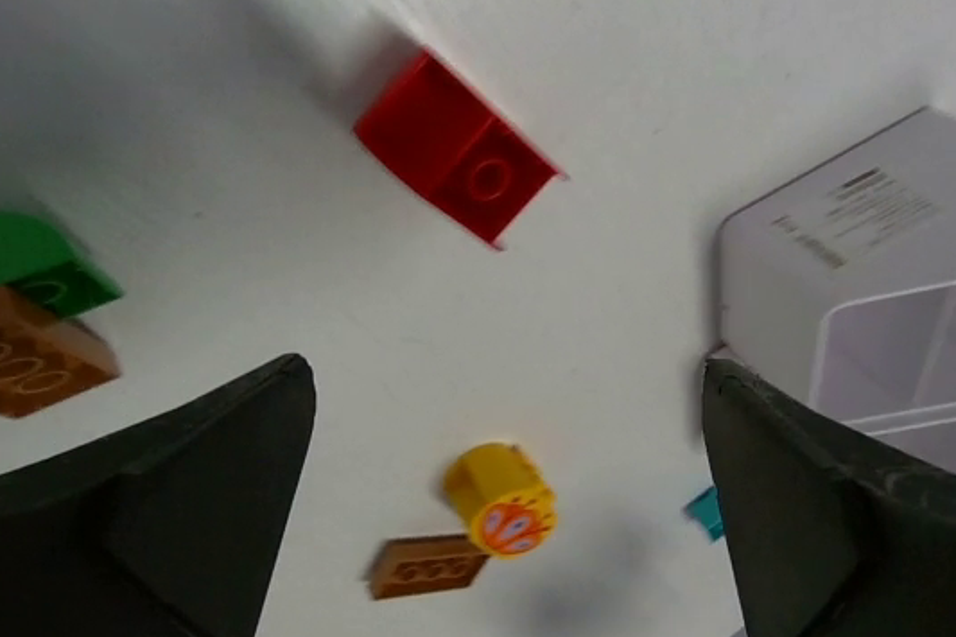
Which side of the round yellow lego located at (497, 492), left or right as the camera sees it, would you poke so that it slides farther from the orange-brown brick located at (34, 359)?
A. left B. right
A. left
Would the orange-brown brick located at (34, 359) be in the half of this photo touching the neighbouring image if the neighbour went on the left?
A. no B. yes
B. yes
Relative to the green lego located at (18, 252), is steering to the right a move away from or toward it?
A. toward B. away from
B. away from
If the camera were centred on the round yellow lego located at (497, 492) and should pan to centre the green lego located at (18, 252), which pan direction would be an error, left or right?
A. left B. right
B. right
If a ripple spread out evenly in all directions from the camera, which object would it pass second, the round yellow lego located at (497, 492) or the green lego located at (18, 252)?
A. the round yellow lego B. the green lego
A. the round yellow lego
